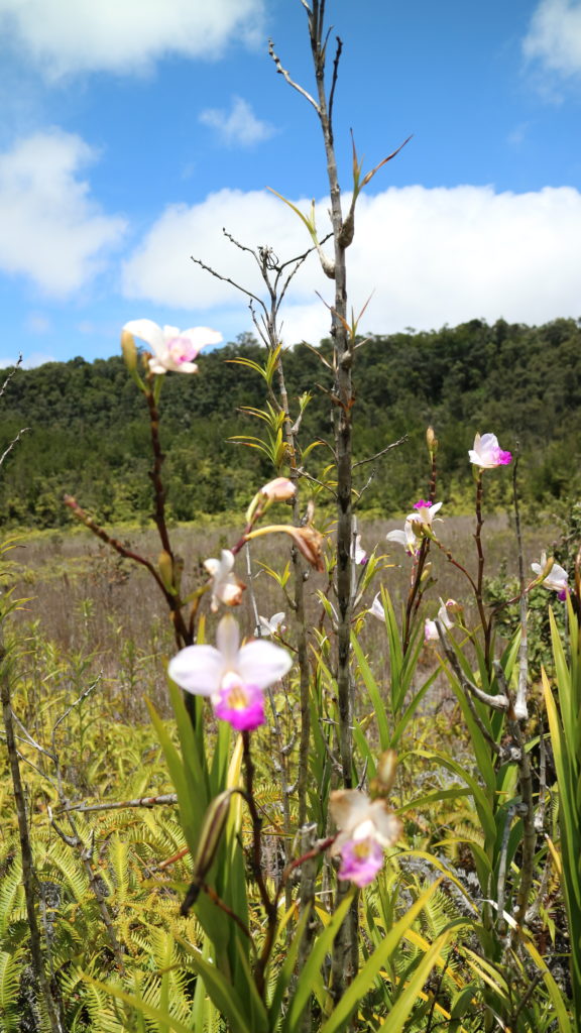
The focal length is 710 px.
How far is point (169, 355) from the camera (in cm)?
43.3
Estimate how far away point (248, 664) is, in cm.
41.9
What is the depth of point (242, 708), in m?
0.407
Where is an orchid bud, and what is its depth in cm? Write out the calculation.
Location: (208, 844)
Endpoints: (184, 914), (225, 789)
Size in the image = √((225 − 184)² + (914 − 789)²) = 132 px
Physical size ≈ 7.1 cm
Depth = focal length × physical size ÷ size in the image = 710 × 7.1 ÷ 132 = 38.2 cm
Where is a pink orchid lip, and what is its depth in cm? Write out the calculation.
Location: (239, 703)
Endpoints: (222, 678), (256, 727)
Size in the image = √((256 − 222)² + (727 − 678)²) = 60 px
Physical size ≈ 3.4 cm
Depth = focal length × physical size ÷ size in the image = 710 × 3.4 ÷ 60 = 40.2 cm
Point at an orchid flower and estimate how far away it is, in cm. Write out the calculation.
Location: (232, 674)
Endpoints: (172, 657), (273, 684)
Size in the image = √((273 − 172)² + (684 − 657)²) = 105 px
Physical size ≈ 6.0 cm
Depth = focal length × physical size ÷ size in the image = 710 × 6.0 ÷ 105 = 40.6 cm
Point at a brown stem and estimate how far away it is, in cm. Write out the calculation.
Location: (258, 866)
Endpoints: (246, 731), (262, 994)
Size in the image = √((262 − 246)² + (994 − 731)²) = 263 px
Physical size ≈ 18.0 cm
Depth = focal length × physical size ÷ size in the image = 710 × 18.0 ÷ 263 = 48.6 cm
